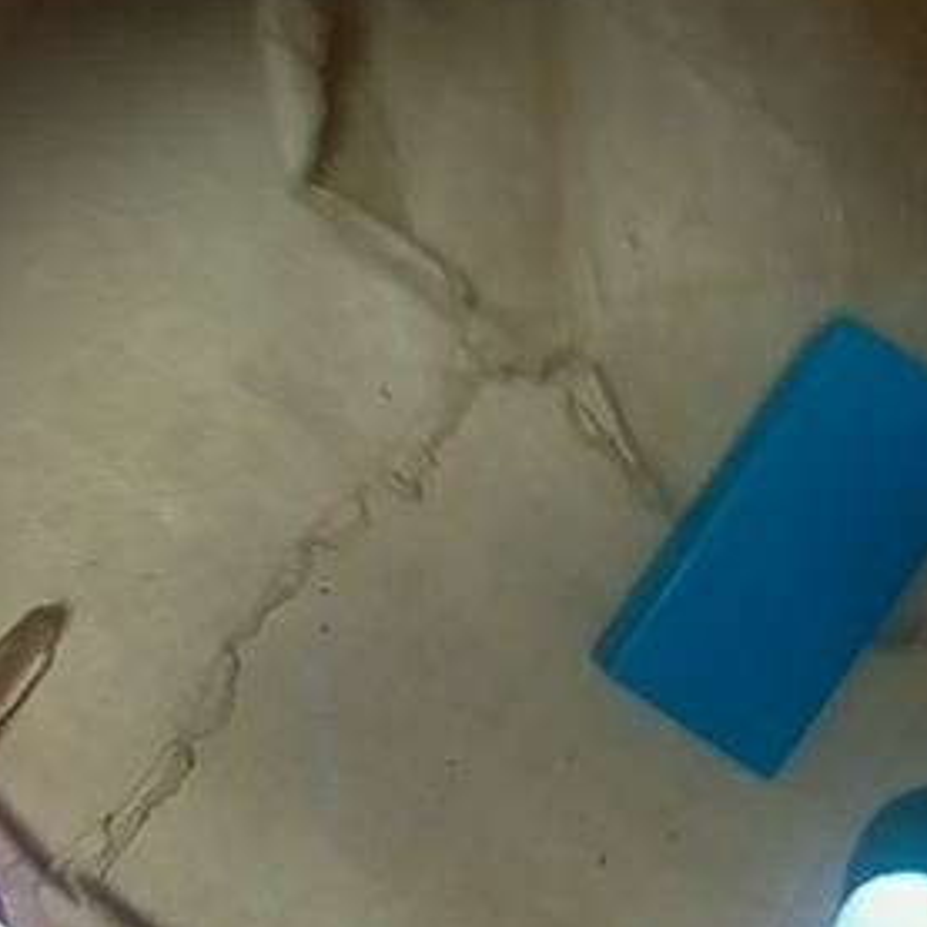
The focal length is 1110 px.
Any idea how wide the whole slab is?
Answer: I'd put it at 1.2 inches.
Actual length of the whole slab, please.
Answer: around 2.4 inches
